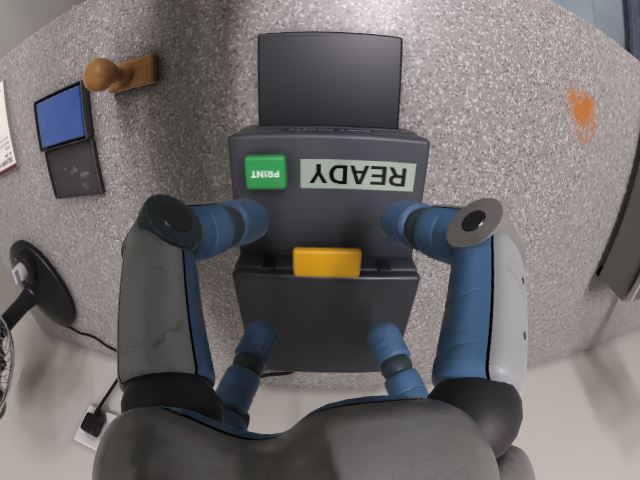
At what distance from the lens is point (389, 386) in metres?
0.136

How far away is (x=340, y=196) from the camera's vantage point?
20.9cm

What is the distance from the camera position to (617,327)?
42.2 cm

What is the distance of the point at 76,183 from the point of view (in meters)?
0.269

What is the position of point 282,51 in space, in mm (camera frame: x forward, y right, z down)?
(198, -31, -157)

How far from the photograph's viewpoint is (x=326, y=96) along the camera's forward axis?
21.7 centimetres

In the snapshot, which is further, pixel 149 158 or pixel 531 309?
pixel 531 309

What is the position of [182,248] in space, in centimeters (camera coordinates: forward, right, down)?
(7.4, -3.9, 0.2)

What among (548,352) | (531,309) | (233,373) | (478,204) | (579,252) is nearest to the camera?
(478,204)

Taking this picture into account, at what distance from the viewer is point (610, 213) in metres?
0.275

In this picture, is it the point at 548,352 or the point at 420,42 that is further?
the point at 548,352

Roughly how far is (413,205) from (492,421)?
0.305 ft

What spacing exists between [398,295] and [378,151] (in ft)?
0.371

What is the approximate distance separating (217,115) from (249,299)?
176 millimetres

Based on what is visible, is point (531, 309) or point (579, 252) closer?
point (579, 252)

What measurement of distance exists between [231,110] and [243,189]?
3.74 inches

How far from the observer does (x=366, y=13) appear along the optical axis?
0.193 meters

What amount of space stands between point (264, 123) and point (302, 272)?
0.435 ft

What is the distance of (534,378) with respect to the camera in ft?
1.394

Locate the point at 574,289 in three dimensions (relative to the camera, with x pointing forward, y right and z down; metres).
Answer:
(0.347, 0.447, 0.087)

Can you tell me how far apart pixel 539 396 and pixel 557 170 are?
1.473 feet

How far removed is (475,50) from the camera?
7.93 inches

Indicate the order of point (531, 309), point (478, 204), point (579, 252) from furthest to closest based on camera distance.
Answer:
point (531, 309) → point (579, 252) → point (478, 204)
